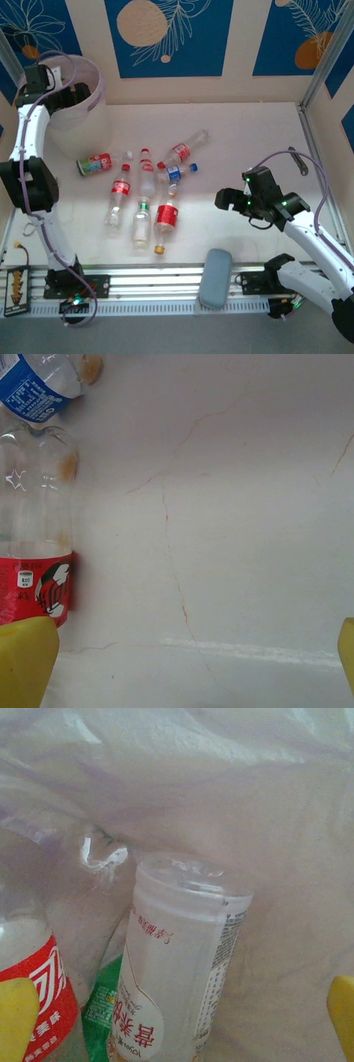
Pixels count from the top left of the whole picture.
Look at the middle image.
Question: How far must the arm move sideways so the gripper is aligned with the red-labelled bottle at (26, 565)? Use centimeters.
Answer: 12.9 centimeters to the left

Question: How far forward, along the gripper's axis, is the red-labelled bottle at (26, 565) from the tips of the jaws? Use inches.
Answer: ~4.5 inches

